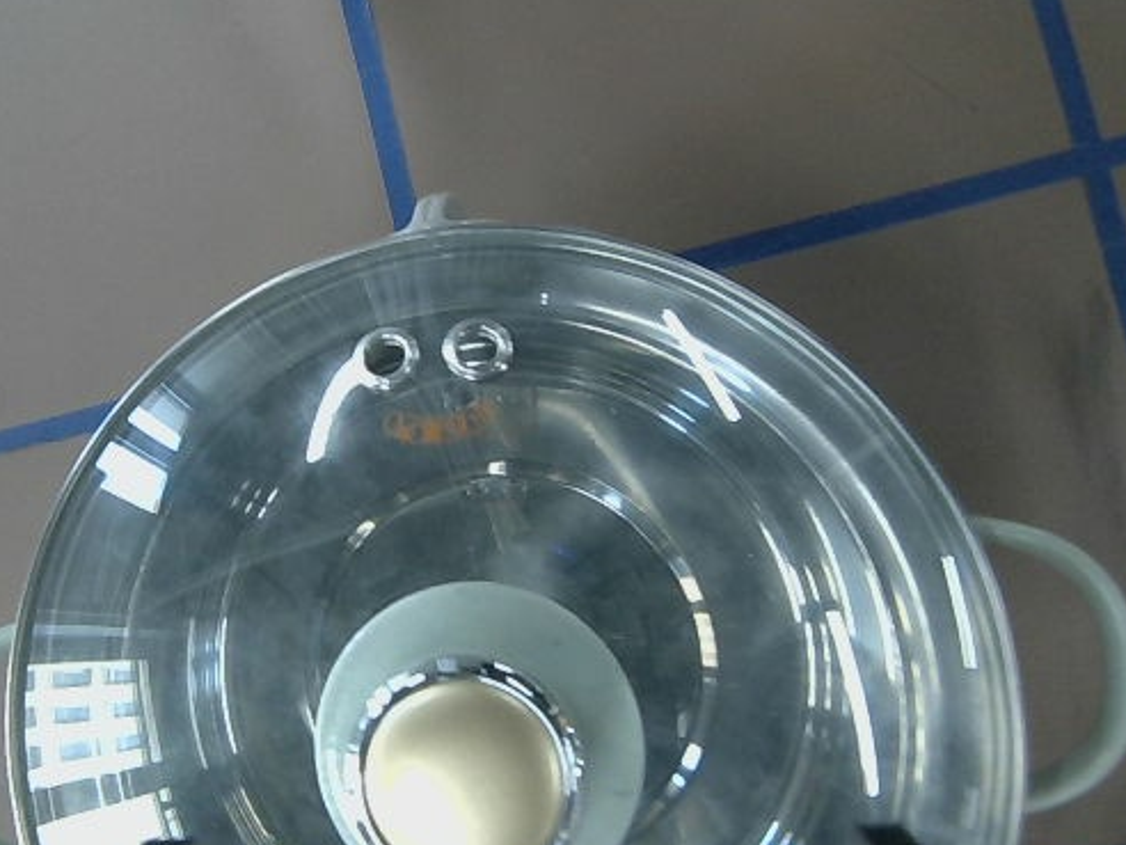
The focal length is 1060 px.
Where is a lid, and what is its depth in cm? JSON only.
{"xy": [500, 589], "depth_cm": 22.3}
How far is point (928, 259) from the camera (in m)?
0.377
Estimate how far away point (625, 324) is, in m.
0.268
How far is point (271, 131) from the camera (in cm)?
40.9
